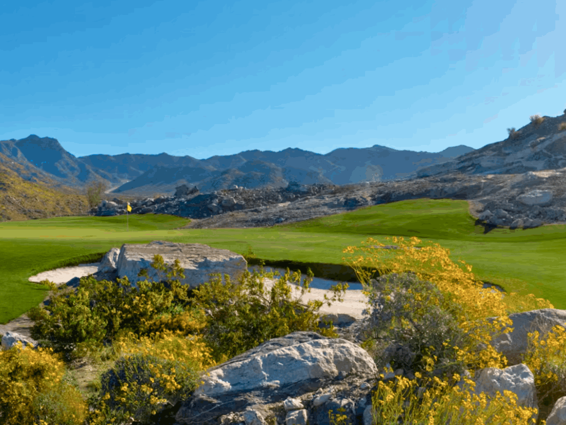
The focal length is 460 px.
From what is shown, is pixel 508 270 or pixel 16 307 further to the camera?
pixel 508 270

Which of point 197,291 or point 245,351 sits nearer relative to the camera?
point 245,351

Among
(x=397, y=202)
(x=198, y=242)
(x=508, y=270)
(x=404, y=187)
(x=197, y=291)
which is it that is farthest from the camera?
(x=404, y=187)

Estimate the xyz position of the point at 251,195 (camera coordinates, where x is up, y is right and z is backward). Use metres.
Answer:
(2.71, -4.87, -73.23)

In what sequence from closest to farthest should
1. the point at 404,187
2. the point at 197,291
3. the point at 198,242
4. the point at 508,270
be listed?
the point at 197,291 → the point at 508,270 → the point at 198,242 → the point at 404,187

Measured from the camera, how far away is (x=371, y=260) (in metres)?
11.4

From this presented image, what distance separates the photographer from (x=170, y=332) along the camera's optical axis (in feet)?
38.9

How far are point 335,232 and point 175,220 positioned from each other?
2876 centimetres

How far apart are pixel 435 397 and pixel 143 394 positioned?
441 centimetres

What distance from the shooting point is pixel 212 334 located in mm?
10765

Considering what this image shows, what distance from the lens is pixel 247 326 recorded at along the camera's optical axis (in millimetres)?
10554

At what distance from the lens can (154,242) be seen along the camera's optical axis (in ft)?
67.8

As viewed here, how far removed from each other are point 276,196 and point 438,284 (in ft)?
212

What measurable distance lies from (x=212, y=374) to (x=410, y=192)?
6031 centimetres

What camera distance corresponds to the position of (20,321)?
15.7m

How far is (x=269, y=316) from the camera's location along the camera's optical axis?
34.3 ft

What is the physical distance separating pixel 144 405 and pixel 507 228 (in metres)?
36.6

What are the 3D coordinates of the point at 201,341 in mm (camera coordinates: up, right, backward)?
(-2747, -1738, -10143)

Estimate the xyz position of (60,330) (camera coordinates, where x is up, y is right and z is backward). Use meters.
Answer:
(-3.12, -5.90, -12.69)

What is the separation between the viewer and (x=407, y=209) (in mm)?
50463

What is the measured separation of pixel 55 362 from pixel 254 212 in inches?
1989

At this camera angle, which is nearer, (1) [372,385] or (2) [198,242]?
(1) [372,385]

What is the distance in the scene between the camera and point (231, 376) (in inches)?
288
